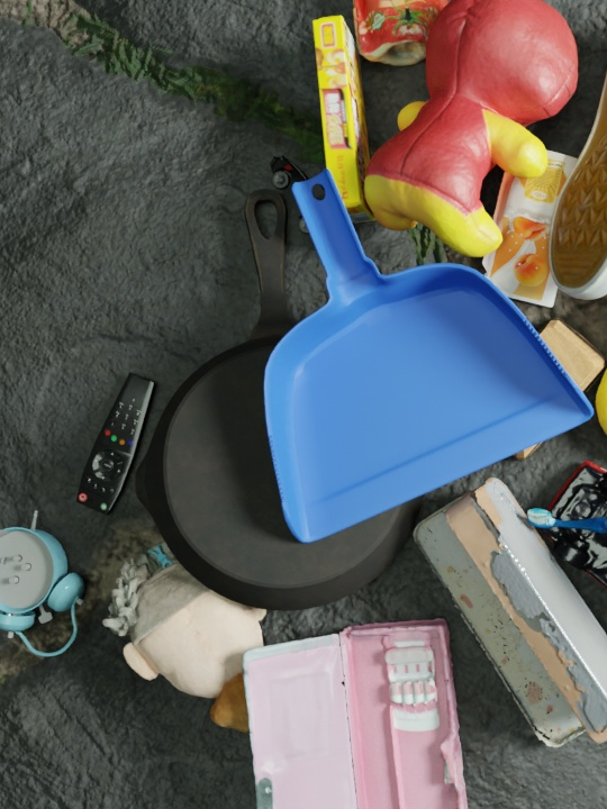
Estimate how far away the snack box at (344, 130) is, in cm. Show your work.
Opposite edges: (333, 15), (353, 216)
Physical size ≈ 16.6 cm
Size in the image = √((353 − 333)² + (216 − 15)²) = 202 px
Focal length ≈ 1030 px
Depth = focal length × physical size ÷ size in the image = 1030 × 16.6 ÷ 202 = 84.6 cm
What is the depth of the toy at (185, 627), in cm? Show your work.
Opposite edges: (103, 622), (247, 712)
Physical size ≈ 14.2 cm
Size in the image = √((247 − 103)² + (712 − 622)²) = 170 px
Depth = focal length × physical size ÷ size in the image = 1030 × 14.2 ÷ 170 = 86.0 cm
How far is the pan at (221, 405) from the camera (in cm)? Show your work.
Opposite edges: (249, 196), (401, 548)
Physical size ≈ 31.5 cm
Size in the image = √((401 − 249)² + (548 − 196)²) = 383 px
Depth = focal length × physical size ÷ size in the image = 1030 × 31.5 ÷ 383 = 84.7 cm
